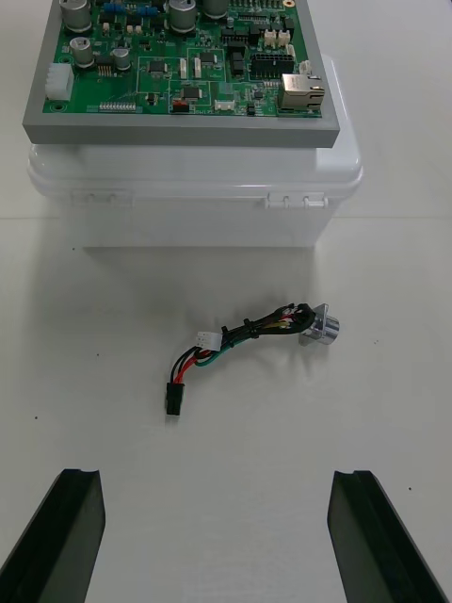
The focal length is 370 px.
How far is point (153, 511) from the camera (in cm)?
27.6
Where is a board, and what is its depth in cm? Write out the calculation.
Position in the image: (217, 89)
Edges: (55, 54), (308, 59)
Span in the image = sqrt((308 - 55)**2 + (59 - 54)**2) = 253 px
Physical span ~ 16.8 cm
Depth = focal length * physical span / span in the image = 370 * 16.8 / 253 = 24.6 cm
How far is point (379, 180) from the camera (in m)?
0.43
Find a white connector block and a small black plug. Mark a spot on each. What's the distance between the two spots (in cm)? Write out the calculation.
White connector block: at (60, 80), depth ~ 21.3 cm
Small black plug: at (174, 394), depth ~ 30.2 cm
Offset across the image ~ 21.2 cm
Depth offset = 30.2 - 21.3 = 8.9 cm
Total distance = sqrt(offset across the image**2 + depth offset**2) = sqrt(21.2**2 + 8.9**2) = 23.0 cm
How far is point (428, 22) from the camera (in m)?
0.58
